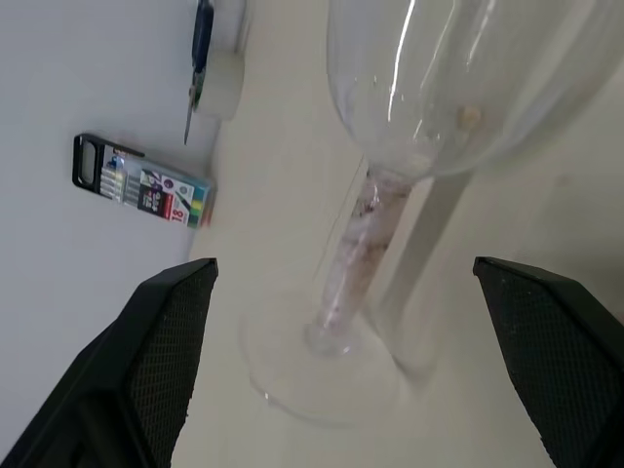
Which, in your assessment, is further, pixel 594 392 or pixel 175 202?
pixel 175 202

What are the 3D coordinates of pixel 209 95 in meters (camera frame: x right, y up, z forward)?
(-0.121, 0.173, 0.475)

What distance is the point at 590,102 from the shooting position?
0.113 meters

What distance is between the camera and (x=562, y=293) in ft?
0.237

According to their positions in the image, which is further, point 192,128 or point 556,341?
point 192,128

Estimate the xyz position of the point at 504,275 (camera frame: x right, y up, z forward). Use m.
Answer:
(0.047, -0.010, 0.089)

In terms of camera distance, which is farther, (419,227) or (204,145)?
(204,145)

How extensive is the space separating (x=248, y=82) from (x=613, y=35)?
0.441 m

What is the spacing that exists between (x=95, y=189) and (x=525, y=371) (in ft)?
1.968

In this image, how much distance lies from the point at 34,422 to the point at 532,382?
89 mm

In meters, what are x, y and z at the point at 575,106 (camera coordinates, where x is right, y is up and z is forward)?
(0.083, 0.039, 0.117)

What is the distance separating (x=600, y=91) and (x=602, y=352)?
89 mm

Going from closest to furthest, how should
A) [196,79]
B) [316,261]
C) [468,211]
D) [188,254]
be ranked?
[468,211] < [316,261] < [196,79] < [188,254]

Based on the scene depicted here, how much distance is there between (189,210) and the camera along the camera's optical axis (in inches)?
20.83

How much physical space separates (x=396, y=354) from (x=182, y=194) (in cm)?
41.6

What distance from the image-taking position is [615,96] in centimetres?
10.8

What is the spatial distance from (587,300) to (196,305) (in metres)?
0.079

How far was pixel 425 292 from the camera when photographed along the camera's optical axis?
164 millimetres

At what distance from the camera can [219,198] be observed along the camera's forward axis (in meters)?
0.551

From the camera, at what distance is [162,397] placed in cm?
6.5

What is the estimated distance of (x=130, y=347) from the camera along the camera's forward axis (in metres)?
0.060

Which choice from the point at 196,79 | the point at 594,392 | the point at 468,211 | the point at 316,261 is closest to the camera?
the point at 594,392

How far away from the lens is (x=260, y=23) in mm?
468
